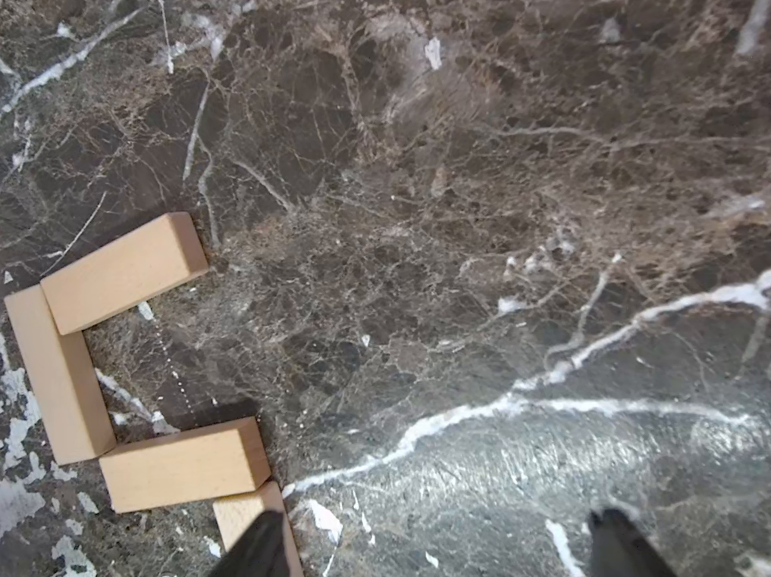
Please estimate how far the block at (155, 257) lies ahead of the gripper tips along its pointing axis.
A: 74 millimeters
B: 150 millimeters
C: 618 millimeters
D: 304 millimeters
B
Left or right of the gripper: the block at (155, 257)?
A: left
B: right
A
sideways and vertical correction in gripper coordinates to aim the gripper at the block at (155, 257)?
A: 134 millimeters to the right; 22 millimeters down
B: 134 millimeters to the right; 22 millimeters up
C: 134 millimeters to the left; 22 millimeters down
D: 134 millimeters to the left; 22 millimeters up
C
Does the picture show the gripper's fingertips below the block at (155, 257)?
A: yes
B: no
A
